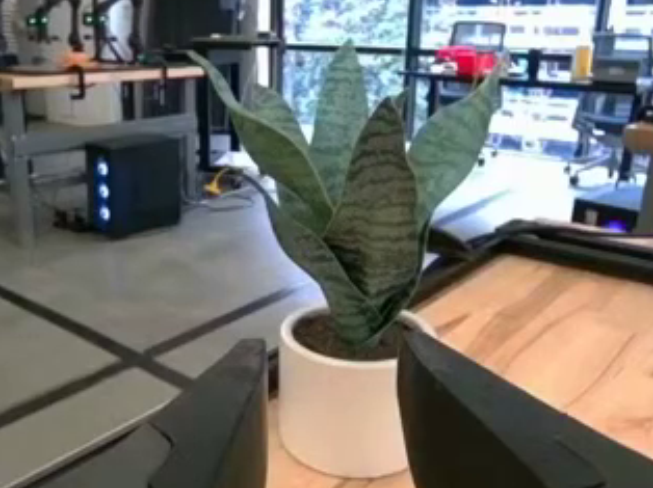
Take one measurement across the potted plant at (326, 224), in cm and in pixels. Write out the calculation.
Actual size ≈ 25.7 cm
Edges: (298, 458), (349, 44)
Size in pixels = √((349 - 298)² + (458 - 44)²) = 417 px
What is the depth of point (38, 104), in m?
3.808
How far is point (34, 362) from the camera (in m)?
2.324
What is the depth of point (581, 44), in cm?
402.9
